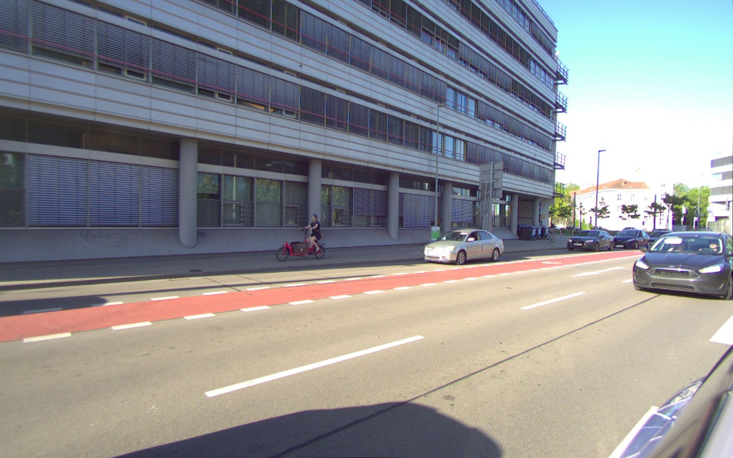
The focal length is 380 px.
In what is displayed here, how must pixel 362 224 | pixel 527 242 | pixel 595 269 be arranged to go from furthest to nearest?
pixel 527 242
pixel 362 224
pixel 595 269

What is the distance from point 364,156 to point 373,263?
21.3ft

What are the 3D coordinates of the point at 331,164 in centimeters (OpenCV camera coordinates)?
(-156, -304, 1981)

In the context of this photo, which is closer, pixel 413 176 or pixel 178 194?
pixel 178 194

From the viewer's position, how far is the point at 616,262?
1631 centimetres

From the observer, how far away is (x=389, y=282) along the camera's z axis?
33.8ft

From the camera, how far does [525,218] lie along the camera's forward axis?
151ft

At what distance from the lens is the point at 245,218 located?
16.5 metres

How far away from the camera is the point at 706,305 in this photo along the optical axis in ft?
24.1

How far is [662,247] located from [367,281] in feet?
24.8

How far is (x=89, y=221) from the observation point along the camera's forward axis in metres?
12.5

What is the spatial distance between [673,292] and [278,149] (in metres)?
13.9

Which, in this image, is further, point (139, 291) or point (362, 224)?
point (362, 224)

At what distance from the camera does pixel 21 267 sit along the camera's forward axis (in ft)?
35.3

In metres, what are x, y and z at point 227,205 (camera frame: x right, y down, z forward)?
(-5.69, -0.77, 16.12)

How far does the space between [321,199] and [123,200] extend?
8218 millimetres

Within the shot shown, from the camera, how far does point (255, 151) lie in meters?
16.8

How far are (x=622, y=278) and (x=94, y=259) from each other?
1623 centimetres

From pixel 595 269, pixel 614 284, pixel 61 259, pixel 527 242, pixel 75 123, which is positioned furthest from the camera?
pixel 527 242

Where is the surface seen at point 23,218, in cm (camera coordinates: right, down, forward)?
(-1025, -17, 1149)

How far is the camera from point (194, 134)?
1371cm

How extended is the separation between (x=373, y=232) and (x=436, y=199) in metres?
5.13

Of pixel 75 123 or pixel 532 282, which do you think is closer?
pixel 532 282
